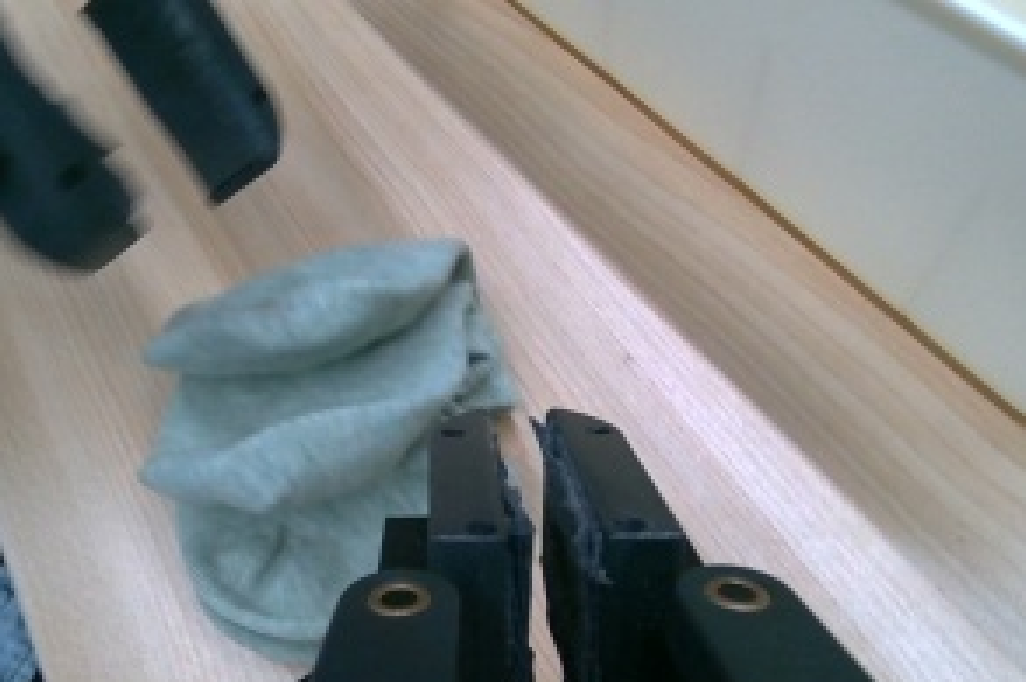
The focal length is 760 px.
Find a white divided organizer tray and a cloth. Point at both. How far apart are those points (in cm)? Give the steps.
White divided organizer tray: pixel (964, 134), depth ≈ 14.2 cm
Cloth: pixel (334, 354), depth ≈ 18.9 cm
Gap across the image ≈ 13.1 cm
Depth gap = 18.9 - 14.2 = 4.7 cm
Straight-line distance = √(gap across the image² + depth gap²) = √(13.1² + 4.7²) = 13.9 cm
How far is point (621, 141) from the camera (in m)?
0.23
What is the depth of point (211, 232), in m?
0.24
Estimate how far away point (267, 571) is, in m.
0.18
